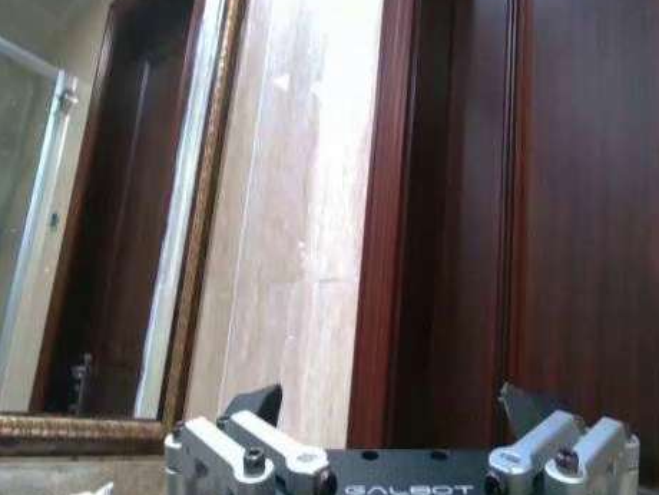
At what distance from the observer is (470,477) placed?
0.124 m

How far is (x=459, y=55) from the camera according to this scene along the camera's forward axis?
0.848 meters

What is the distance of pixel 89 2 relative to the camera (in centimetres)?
219.2

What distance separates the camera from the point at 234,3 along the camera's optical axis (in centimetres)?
103.7

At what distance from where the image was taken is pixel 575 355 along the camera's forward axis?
60.9 centimetres

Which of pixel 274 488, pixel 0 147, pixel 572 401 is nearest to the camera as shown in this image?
pixel 274 488

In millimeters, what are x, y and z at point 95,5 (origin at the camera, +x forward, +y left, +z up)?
(2128, 1020, 798)

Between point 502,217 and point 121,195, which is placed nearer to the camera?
point 502,217

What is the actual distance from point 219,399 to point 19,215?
1.558 meters

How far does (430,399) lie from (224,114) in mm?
609

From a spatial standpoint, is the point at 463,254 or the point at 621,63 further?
the point at 463,254

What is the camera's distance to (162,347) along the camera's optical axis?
3.783ft

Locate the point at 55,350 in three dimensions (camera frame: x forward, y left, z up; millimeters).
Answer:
(1657, 921, -261)

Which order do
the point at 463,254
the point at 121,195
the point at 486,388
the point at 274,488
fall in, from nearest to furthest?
1. the point at 274,488
2. the point at 486,388
3. the point at 463,254
4. the point at 121,195

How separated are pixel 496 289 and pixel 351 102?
1.256ft

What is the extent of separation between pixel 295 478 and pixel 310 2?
1.039m

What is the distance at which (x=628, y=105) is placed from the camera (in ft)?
2.031

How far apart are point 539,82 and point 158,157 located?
1275mm

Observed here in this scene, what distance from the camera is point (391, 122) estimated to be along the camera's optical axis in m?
0.776

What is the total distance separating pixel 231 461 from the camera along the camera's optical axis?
0.131 m

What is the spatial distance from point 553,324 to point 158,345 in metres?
0.905

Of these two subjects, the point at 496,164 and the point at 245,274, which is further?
the point at 245,274

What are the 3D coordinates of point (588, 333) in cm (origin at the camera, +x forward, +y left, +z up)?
(60.2, -35.1, -8.7)
